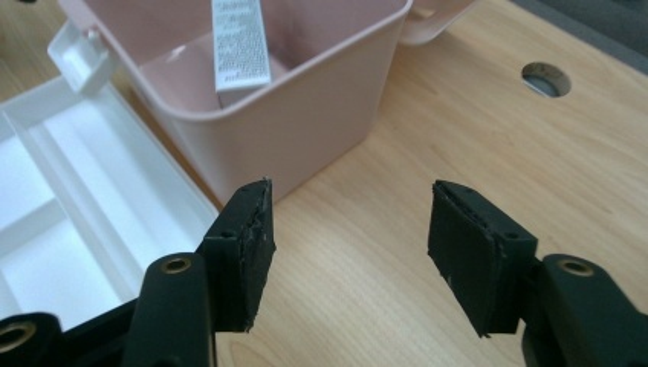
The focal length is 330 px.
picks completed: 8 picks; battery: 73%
Input: Of point (595, 260) and the box wall seen at (306, 129), which has the smaller depth? Tell me briefly.
Output: The box wall seen at (306, 129), I think.
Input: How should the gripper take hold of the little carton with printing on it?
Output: Gently, by its opposite sides.
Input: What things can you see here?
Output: I can see a pink bin, a white carton with small print, a white divided tray, black gripper fingers and a wooden surface with a round hole.
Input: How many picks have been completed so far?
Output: So far, 8 picks have been completed.
Input: Judging from the image, how far is point (453, 86) from the box wall seen at (306, 129)? Tell me briefly.
Output: About 7.8 inches.
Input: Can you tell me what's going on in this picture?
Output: A black two-fingered gripper is open above a wooden surface, next to a pink bin holding a small printed carton and a white divided tray.
